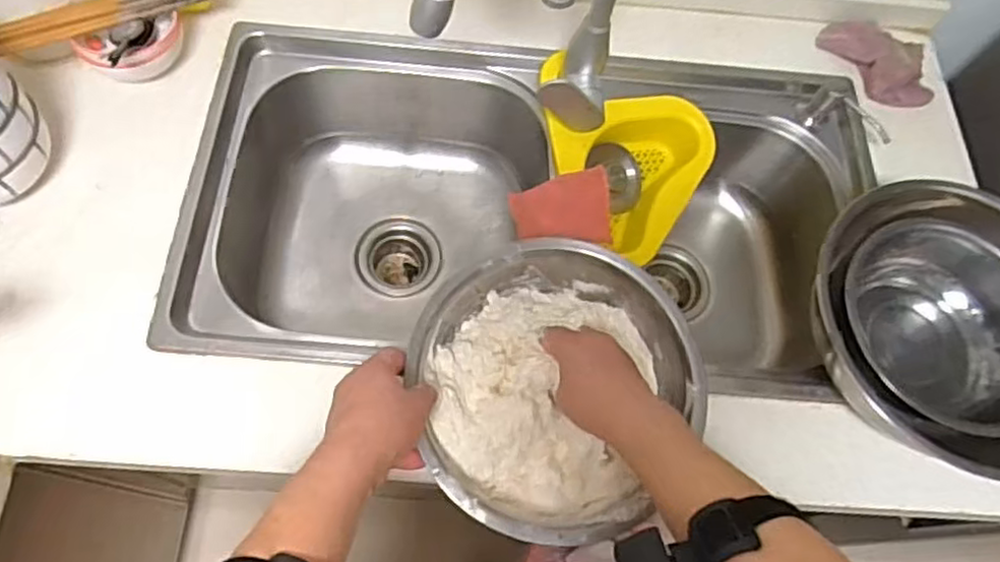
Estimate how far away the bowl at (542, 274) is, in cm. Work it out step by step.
Endpoints: (557, 238), (557, 547)
True span ≈ 26.4 cm
Apparent span = 547 - 238 = 309 px
Focal length ≈ 690 px
Depth = focal length × true span / apparent span = 690 × 26.4 / 309 = 59.0 cm
